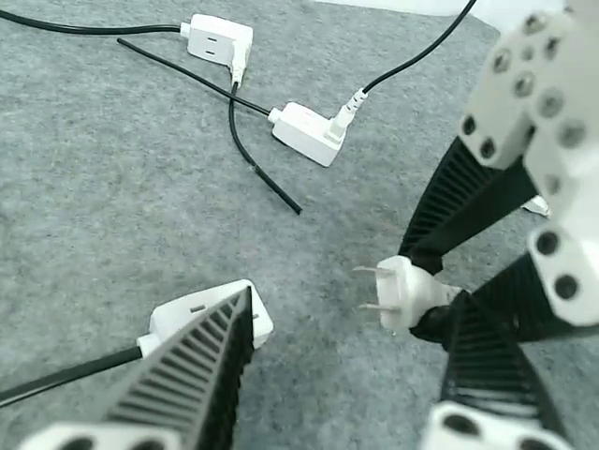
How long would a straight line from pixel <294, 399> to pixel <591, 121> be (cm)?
16.5 cm

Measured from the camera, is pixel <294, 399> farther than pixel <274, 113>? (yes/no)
No

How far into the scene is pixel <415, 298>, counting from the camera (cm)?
15.3 cm

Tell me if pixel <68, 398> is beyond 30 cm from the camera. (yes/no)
No

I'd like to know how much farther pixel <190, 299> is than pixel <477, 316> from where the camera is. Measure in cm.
8.3 cm

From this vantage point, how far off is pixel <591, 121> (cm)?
9.2 cm

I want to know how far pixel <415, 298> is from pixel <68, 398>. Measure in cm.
14.3 cm

